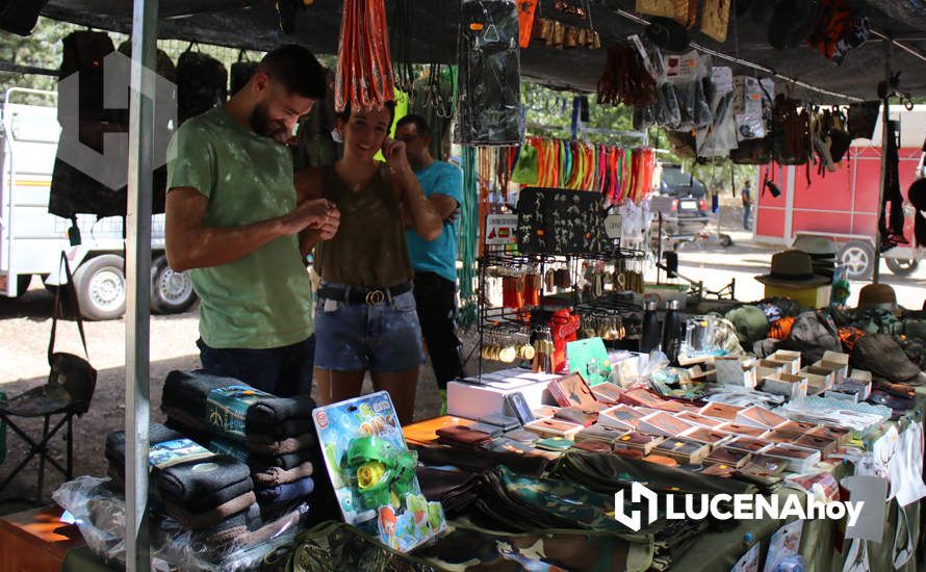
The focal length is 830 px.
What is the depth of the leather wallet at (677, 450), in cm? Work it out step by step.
Opposite edges: (660, 442), (705, 457)
Real span ≈ 14.8 cm
Span in pixels = √((705 - 660)² + (457 - 442)²) = 47 px
Depth = focal length · real span / span in pixels = 830 · 14.8 / 47 = 261.4 cm
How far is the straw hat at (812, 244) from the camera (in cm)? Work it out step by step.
Opposite edges: (791, 244), (838, 249)
Real span ≈ 36.0 cm
Span in pixels = √((838 - 791)² + (249 - 244)²) = 47 px
Depth = focal length · real span / span in pixels = 830 · 36.0 / 47 = 635.7 cm
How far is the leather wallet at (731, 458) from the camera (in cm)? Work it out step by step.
Opposite edges: (709, 453), (748, 461)
Real span ≈ 12.1 cm
Span in pixels = √((748 - 709)² + (461 - 453)²) = 40 px
Depth = focal length · real span / span in pixels = 830 · 12.1 / 40 = 251.1 cm
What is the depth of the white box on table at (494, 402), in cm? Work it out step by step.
Opposite edges: (446, 398), (547, 394)
Real span ≈ 36.0 cm
Span in pixels = √((547 - 446)² + (398 - 394)²) = 101 px
Depth = focal length · real span / span in pixels = 830 · 36.0 / 101 = 295.8 cm
